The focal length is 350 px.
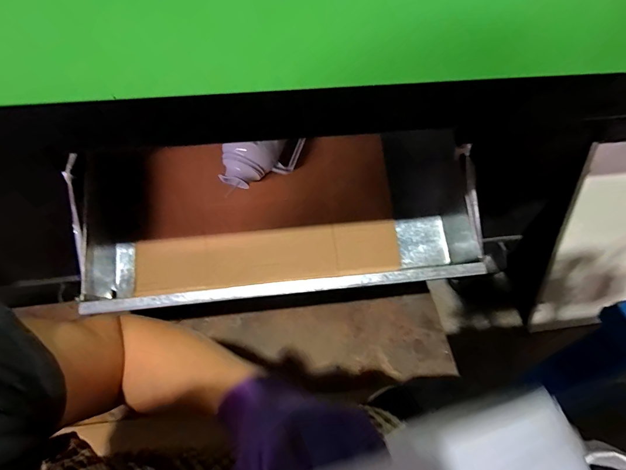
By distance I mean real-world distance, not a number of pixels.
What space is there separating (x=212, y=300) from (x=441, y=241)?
62.2 centimetres

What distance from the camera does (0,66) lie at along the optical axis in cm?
55.8

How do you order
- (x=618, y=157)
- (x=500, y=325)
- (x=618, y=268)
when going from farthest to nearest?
(x=500, y=325), (x=618, y=268), (x=618, y=157)

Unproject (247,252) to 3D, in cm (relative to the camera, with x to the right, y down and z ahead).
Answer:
(-17.6, 4.8, 95.9)

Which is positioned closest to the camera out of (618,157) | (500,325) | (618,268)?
(618,157)

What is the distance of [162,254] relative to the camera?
89.9 centimetres

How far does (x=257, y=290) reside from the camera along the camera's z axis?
0.757 metres

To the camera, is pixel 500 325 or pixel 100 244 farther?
pixel 500 325

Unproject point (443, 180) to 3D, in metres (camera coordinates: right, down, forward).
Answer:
(0.345, -0.146, 0.943)

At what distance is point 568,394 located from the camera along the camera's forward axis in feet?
1.814

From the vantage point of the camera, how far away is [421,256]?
0.974 m

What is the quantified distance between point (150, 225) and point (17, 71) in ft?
1.463

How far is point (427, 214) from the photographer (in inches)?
38.91

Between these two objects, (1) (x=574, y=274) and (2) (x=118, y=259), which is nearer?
(2) (x=118, y=259)

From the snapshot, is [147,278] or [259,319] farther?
[259,319]

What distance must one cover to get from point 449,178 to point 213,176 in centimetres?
61.6

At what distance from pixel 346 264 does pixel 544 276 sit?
56.5 cm

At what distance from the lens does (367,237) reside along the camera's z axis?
985 millimetres

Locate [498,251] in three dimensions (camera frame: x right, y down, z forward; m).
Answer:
(0.610, 0.053, 1.167)

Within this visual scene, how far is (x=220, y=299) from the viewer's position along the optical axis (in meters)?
0.747

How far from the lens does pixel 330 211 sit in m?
0.974

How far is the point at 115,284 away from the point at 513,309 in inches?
46.75

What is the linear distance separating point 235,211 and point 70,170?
37.7cm
